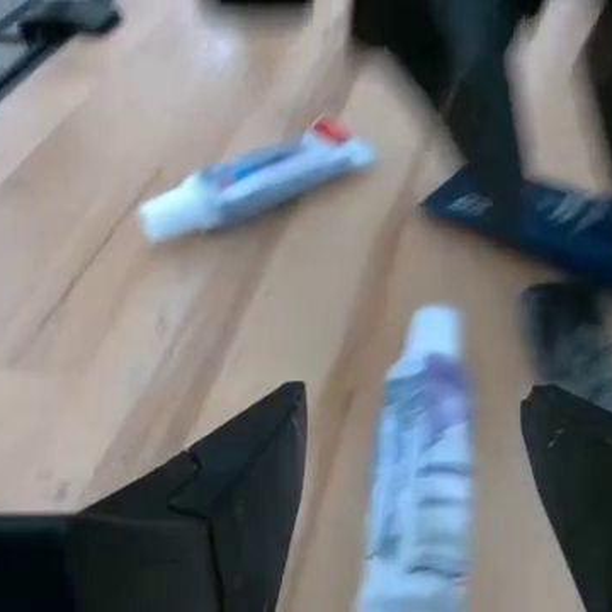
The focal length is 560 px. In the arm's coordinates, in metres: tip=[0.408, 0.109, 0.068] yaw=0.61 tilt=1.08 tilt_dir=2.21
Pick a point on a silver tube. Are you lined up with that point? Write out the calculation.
Silver tube: pixel (417, 444)
Going straight down, the gripper lands at: (409, 489)
Offset right in the picture ~ 0.003 m
Offset up in the picture ~ 0.011 m
Picture right, in the arm's axes = (cos(yaw), sin(yaw)) = (cos(0.61), sin(0.61)) = (0.820, 0.573)
Picture up, in the arm's axes = (-sin(yaw), cos(yaw)) = (-0.573, 0.820)
Move = offset right * picture right + offset up * picture up = 0.003 * (0.820, 0.573) + 0.011 * (-0.573, 0.820) = (-0.004, 0.011) m
New position = tip + move = (0.408, 0.109) + (-0.004, 0.011) = (0.404, 0.120) m
Length of the move = sqrt((-0.004)**2 + 0.011**2) = 0.012 m
Lined up (within 0.02 m)? 0.012 < 0.02, so yes
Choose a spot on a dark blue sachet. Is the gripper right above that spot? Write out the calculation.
Dark blue sachet: pixel (561, 230)
Going straight down, the gripper lands at: (409, 489)
Offset right in the picture ~ 0.060 m
Offset up in the picture ~ 0.095 m
Picture right, in the arm's axes = (cos(yaw), sin(yaw)) = (cos(0.61), sin(0.61)) = (0.820, 0.573)
Picture up, in the arm's axes = (-sin(yaw), cos(yaw)) = (-0.573, 0.820)
Move = offset right * picture right + offset up * picture up = 0.060 * (0.820, 0.573) + 0.095 * (-0.573, 0.820) = (-0.005, 0.112) m
New position = tip + move = (0.408, 0.109) + (-0.005, 0.112) = (0.403, 0.221) m
Length of the move = sqrt((-0.005)**2 + 0.112**2) = 0.112 m
Lined up (within 0.02 m)? 0.112 >= 0.02, so no
